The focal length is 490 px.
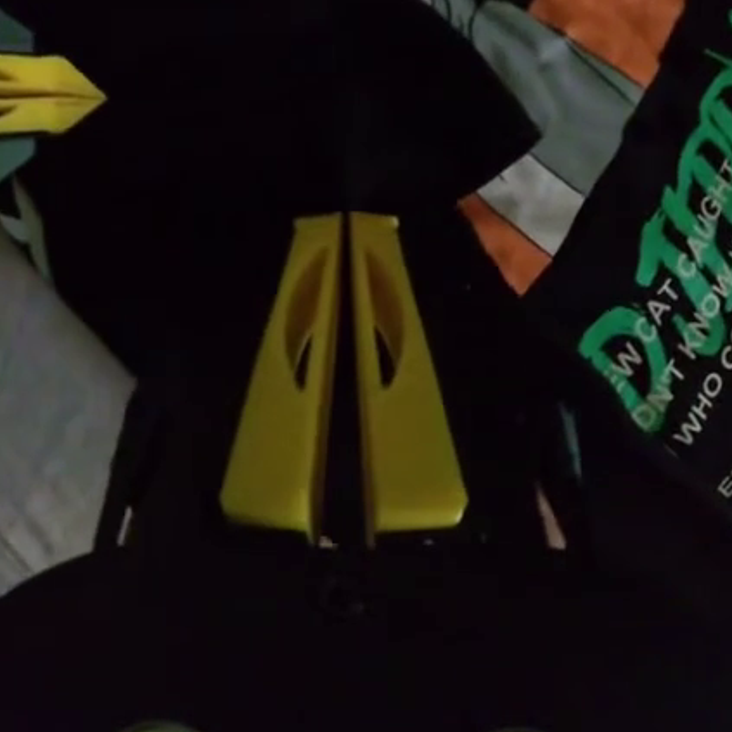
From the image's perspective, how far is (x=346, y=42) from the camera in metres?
0.18

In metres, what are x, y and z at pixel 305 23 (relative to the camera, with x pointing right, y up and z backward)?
(-0.026, 0.147, -0.174)

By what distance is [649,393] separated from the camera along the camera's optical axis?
20.8 cm

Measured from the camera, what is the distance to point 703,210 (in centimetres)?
19.3

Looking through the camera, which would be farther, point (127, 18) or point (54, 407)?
point (54, 407)

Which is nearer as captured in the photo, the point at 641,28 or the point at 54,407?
the point at 641,28

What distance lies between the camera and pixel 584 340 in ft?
0.67

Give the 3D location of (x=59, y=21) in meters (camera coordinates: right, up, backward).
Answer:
(-0.161, 0.166, -0.174)

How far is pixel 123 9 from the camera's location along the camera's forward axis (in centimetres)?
17.3

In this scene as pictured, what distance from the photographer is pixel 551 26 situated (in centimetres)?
17.7

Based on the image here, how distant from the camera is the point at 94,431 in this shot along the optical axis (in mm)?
225

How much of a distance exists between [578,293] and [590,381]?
4.0 cm

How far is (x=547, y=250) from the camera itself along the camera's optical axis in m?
0.20

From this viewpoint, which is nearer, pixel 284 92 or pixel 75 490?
pixel 284 92

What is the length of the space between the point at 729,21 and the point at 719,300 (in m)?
0.15

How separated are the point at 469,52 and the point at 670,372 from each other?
174 millimetres

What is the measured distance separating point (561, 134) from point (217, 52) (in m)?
0.16

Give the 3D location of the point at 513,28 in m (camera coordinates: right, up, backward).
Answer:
(0.071, 0.148, -0.178)

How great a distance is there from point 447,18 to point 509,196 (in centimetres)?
8.8

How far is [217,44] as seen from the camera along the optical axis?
0.17 meters

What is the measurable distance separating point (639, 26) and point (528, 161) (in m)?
0.10
